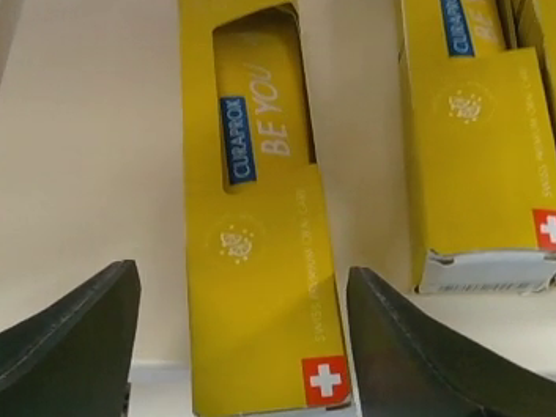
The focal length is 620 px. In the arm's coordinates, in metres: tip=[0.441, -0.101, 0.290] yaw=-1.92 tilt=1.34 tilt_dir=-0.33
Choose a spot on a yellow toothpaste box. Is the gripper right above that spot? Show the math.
Yellow toothpaste box: pixel (270, 365)
Going straight down, the gripper lands at: (239, 290)
Error right in the picture ~ 0.008 m
Error up in the picture ~ -0.019 m
Picture right, in the arm's axes = (cos(yaw), sin(yaw)) = (cos(-1.92), sin(-1.92)) = (-0.342, -0.940)
Picture up, in the arm's axes = (-sin(yaw), cos(yaw)) = (0.940, -0.342)
Move = error right * picture right + error up * picture up = 0.008 * (-0.342, -0.940) + (-0.019) * (0.940, -0.342) = (-0.021, -0.001) m
Goal = tip + move = (0.441, -0.101) + (-0.021, -0.001) = (0.420, -0.102) m
Distance to move = sqrt((-0.021)**2 + (-0.001)**2) = 0.021 m
Lined up (within 0.02 m)? 0.021 >= 0.02, so no
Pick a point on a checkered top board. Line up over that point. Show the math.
Checkered top board: pixel (77, 181)
Going straight down, the gripper lands at: (239, 290)
Error right in the picture ~ -0.059 m
Error up in the picture ~ 0.051 m
Picture right, in the arm's axes = (cos(yaw), sin(yaw)) = (cos(-1.92), sin(-1.92)) = (-0.342, -0.940)
Picture up, in the arm's axes = (-sin(yaw), cos(yaw)) = (0.940, -0.342)
Move = error right * picture right + error up * picture up = -0.059 * (-0.342, -0.940) + 0.051 * (0.940, -0.342) = (0.068, 0.038) m
Goal = tip + move = (0.441, -0.101) + (0.068, 0.038) = (0.509, -0.063) m
Distance to move = sqrt(0.068**2 + 0.038**2) = 0.078 m
Already lined up (within 0.02 m)? 0.078 >= 0.02, so no
